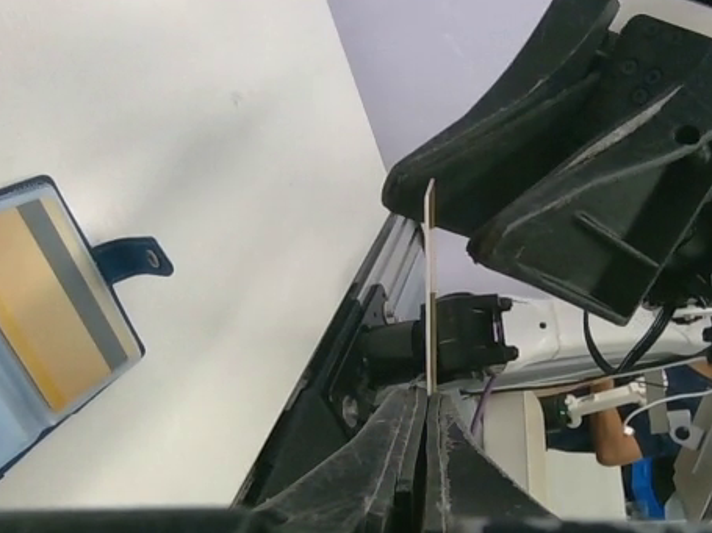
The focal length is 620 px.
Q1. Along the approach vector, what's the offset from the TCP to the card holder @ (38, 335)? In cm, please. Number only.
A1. 8.4

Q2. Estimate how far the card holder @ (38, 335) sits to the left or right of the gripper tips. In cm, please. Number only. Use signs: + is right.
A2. -17.7

